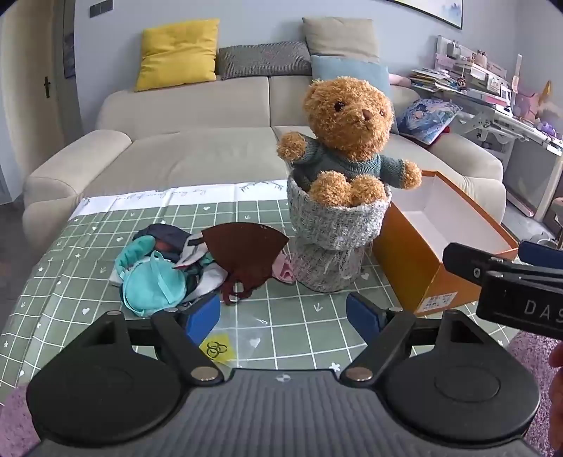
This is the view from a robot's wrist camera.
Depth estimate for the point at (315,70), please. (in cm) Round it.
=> 113
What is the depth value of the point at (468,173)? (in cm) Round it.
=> 90
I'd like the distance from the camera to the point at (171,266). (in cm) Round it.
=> 37
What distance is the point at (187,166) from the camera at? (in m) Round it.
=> 0.76
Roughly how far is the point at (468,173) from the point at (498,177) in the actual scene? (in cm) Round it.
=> 22
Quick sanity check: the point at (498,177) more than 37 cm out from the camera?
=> yes
